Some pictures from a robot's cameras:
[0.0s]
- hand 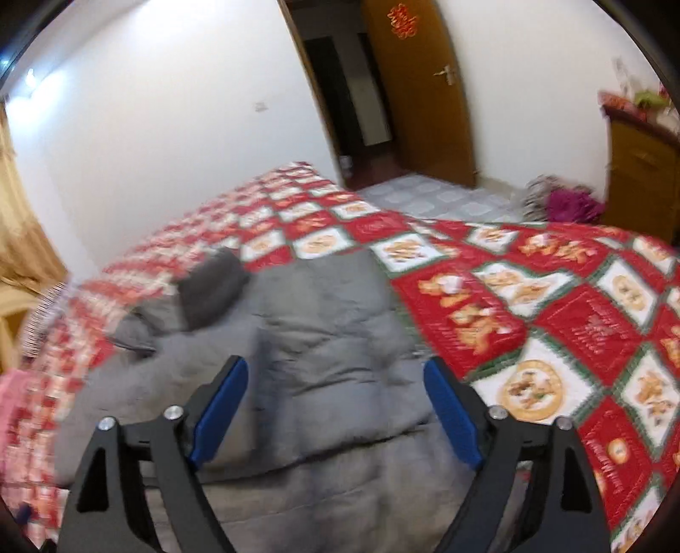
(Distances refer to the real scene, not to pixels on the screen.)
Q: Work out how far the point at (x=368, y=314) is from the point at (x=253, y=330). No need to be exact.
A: Roughly 10 centimetres.
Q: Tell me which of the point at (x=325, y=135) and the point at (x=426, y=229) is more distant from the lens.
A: the point at (x=325, y=135)
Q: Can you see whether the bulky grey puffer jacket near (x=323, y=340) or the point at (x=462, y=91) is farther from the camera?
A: The point at (x=462, y=91), I'd say.
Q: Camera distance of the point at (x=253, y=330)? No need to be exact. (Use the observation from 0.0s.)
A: The depth is 23 centimetres.
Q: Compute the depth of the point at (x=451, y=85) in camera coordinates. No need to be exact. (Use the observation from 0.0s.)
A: Somewhere near 129 centimetres.
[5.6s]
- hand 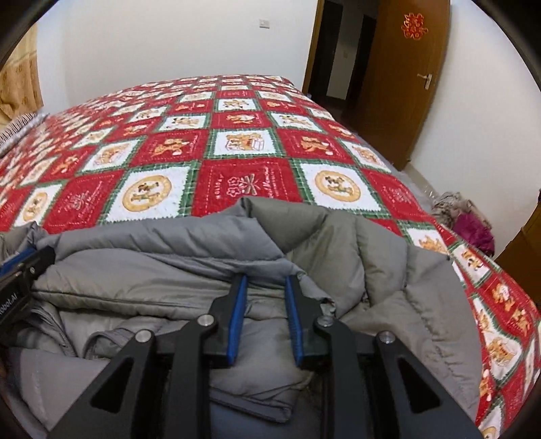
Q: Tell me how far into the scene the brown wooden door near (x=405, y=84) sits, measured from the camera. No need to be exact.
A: 119 centimetres.
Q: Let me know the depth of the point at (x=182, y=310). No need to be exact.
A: I'd say 10 centimetres.
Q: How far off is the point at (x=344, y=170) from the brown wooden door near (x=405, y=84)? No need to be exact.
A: Just about 198 centimetres.
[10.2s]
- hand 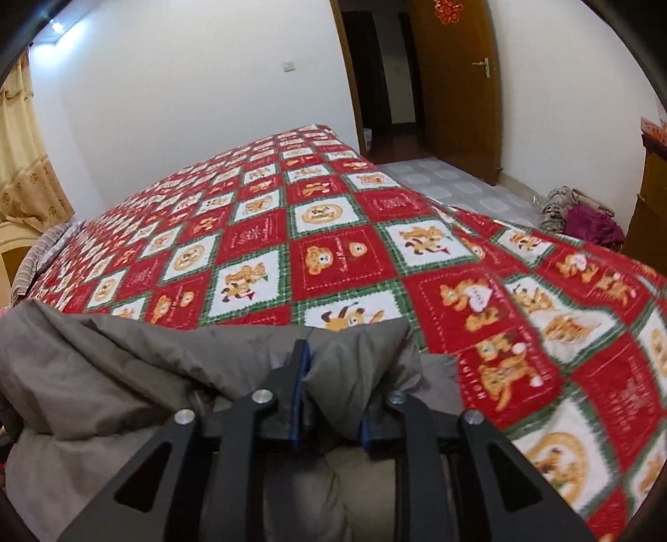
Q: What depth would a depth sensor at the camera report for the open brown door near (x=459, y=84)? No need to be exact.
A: The depth is 133 centimetres.
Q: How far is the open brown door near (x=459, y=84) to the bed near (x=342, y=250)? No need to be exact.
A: It's about 214 centimetres.
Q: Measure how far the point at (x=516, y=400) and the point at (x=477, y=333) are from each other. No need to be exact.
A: Around 6 centimetres, point to point.
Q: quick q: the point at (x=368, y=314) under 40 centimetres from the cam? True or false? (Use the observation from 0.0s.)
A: true
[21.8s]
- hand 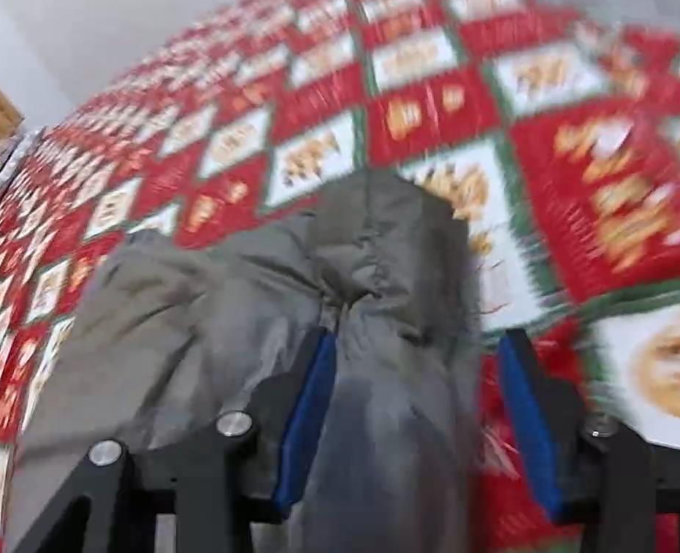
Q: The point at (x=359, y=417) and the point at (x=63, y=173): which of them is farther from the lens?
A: That's the point at (x=63, y=173).
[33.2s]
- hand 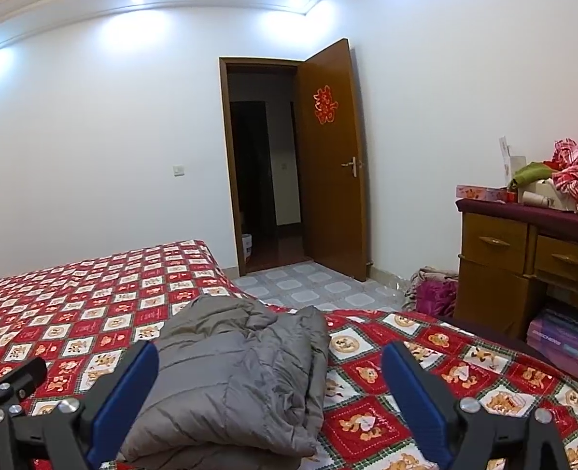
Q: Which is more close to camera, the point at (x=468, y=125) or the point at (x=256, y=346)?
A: The nearer one is the point at (x=256, y=346).
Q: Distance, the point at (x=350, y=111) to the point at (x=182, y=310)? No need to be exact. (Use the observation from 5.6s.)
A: About 285 centimetres.
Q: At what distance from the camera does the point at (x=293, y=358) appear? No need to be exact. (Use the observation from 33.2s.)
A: It's about 36 centimetres away.
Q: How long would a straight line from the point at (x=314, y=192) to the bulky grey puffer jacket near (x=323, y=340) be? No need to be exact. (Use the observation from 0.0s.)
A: It comes to 53 centimetres.
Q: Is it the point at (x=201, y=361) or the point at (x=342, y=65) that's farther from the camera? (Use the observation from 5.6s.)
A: the point at (x=342, y=65)
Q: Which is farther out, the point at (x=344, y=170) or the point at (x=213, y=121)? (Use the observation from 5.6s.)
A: The point at (x=213, y=121) lies farther out.
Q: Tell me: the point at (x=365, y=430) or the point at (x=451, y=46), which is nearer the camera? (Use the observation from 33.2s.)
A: The point at (x=365, y=430) is in front.
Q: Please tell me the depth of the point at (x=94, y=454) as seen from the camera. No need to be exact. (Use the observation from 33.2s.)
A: 5 centimetres, roughly.
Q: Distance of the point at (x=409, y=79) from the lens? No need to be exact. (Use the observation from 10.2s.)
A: I'd estimate 264 centimetres.
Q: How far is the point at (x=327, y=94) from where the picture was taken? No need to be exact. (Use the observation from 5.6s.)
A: Somewhere near 293 centimetres.
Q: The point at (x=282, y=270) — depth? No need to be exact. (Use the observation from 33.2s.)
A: 285 centimetres from the camera.
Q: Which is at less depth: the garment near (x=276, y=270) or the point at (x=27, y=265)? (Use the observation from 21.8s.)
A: Pretty sure it's the garment near (x=276, y=270).
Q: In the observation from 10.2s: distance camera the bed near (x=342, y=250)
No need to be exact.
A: Around 25 centimetres.
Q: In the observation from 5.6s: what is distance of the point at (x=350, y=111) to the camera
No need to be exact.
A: Close to 218 centimetres.
